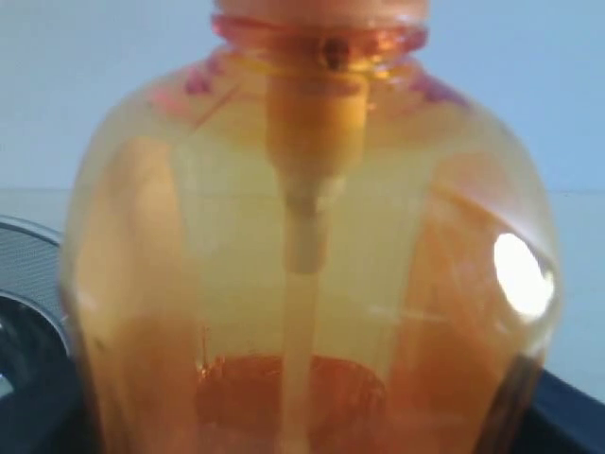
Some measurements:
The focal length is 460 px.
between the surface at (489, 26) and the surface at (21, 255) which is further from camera surface at (489, 26)
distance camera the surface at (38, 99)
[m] 0.410
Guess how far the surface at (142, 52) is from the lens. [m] 0.403
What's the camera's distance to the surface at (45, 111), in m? 0.417
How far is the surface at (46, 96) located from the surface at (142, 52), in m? 0.093
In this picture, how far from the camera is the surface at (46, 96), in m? 0.410
